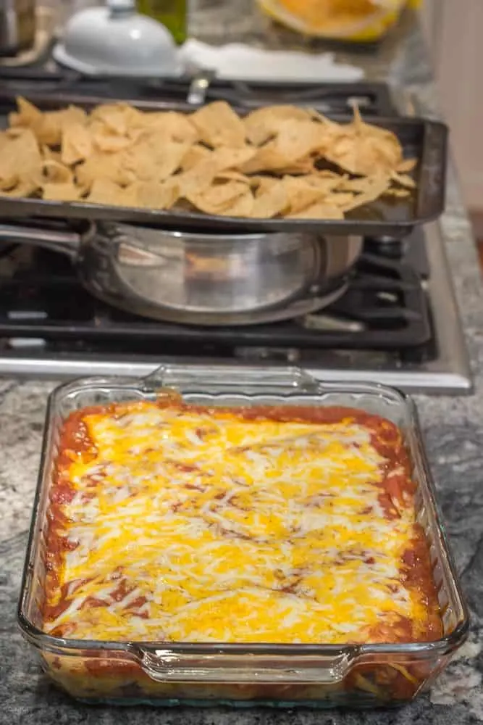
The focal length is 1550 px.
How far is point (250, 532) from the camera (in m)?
0.896
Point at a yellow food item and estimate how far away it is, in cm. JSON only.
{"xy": [235, 529], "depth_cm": 89.6}
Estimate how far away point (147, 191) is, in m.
1.156
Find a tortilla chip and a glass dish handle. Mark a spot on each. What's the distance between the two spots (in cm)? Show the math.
Tortilla chip: at (211, 169), depth ≈ 120.8 cm
Glass dish handle: at (244, 668), depth ≈ 78.4 cm
Gap across the image ≈ 30.6 cm
Depth gap = 120.8 - 78.4 = 42.4 cm
Straight-line distance = √(gap across the image² + depth gap²) = √(30.6² + 42.4²) = 52.3 cm
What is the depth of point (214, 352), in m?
1.152
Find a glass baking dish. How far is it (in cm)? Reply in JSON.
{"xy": [242, 662], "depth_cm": 77.8}
